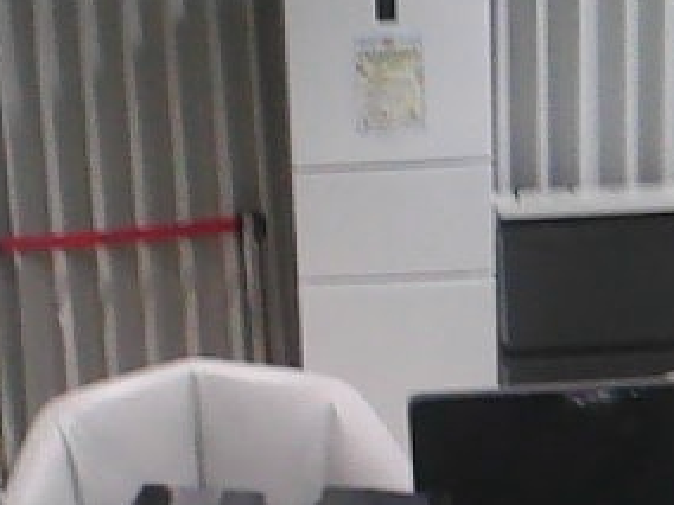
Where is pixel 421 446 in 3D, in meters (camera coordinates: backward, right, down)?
(-0.874, 0.064, 0.147)

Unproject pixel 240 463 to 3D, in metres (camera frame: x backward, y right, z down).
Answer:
(-1.225, -0.102, 0.225)

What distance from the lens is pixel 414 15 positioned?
131.93 inches

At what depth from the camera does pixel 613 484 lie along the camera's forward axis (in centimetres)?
88.0

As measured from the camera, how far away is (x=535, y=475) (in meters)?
0.88

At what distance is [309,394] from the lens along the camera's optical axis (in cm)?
125.0

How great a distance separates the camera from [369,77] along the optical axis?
3365 millimetres

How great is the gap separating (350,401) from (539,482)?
1.320 ft

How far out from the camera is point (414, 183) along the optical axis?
3398 millimetres

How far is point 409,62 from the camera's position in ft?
11.04

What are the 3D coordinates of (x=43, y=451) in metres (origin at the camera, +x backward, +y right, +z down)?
(-1.181, -0.302, 0.205)

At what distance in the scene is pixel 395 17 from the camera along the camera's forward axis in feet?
10.99

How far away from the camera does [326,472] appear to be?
121.7 cm
